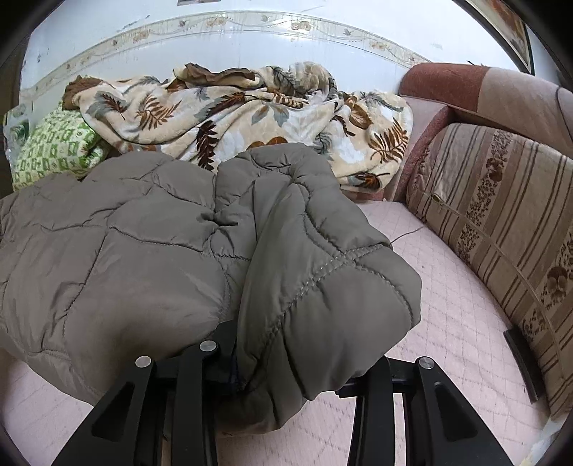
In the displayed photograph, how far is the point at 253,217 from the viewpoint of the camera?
0.168 meters

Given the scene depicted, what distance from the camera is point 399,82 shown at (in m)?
0.611

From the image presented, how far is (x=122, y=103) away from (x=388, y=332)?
2.272 ft

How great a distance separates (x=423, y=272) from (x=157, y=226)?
391 mm

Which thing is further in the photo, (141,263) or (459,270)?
(459,270)

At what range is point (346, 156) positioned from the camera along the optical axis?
1.531 ft

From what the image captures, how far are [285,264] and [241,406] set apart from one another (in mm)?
63

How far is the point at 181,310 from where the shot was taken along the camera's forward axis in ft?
0.374

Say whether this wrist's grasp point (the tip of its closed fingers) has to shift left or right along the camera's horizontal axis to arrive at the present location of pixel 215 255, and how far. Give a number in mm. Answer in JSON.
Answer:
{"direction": "left", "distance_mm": 49}

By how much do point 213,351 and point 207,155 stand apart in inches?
18.38

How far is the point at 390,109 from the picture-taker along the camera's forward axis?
49.2 centimetres

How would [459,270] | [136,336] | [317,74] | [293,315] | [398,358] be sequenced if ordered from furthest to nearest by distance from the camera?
[317,74] → [459,270] → [398,358] → [136,336] → [293,315]

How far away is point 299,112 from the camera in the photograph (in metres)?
0.457

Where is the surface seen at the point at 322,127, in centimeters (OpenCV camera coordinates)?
(9.1, -27.5, 45.2)

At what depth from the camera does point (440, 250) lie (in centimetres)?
39.7

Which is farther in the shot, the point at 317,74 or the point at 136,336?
the point at 317,74

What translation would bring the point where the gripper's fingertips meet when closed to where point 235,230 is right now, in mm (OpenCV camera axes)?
(-36, -48, 31)

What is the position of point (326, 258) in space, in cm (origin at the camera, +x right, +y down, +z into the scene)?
(1.6, 0.4, 8.1)

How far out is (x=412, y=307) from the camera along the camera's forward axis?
6.9 centimetres

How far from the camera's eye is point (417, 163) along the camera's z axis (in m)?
0.515

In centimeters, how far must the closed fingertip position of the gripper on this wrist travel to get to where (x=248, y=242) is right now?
5.4

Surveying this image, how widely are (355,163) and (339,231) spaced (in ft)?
1.450

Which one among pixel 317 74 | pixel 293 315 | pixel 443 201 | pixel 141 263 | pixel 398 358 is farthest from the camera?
pixel 317 74

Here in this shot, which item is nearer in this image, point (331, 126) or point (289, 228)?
point (289, 228)

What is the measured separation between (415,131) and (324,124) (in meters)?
0.289

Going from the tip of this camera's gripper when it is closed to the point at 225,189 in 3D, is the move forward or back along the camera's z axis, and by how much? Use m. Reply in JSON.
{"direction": "forward", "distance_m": 0.087}

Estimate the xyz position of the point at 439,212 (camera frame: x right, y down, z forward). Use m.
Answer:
(0.386, -0.085, 0.443)
